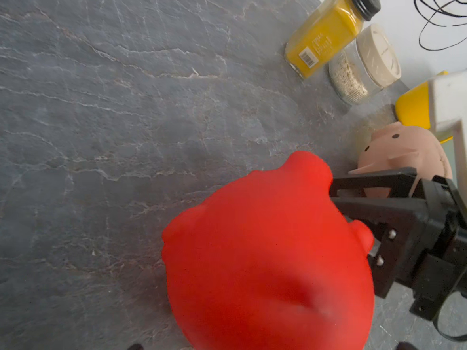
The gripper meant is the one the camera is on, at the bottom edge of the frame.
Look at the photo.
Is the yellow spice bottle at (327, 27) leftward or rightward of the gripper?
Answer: Right
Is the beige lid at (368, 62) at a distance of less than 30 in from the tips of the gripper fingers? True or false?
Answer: True
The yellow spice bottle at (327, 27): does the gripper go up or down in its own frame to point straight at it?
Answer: Up
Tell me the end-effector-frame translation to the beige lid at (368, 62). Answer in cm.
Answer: Right 13.1 cm, up 7.8 cm and forward 32.6 cm
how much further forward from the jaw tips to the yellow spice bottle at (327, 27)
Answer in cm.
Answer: 27.3 cm
